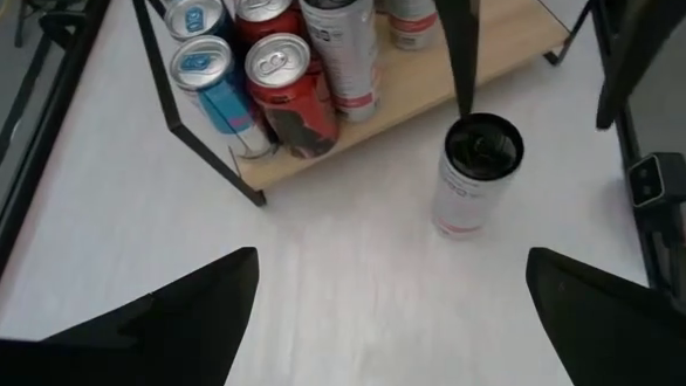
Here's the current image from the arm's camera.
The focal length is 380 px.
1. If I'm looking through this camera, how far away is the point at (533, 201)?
15.8 inches
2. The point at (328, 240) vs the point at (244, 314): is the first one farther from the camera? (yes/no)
yes
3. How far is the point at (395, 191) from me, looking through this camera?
16.9 inches
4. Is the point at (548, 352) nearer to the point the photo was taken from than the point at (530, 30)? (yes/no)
yes
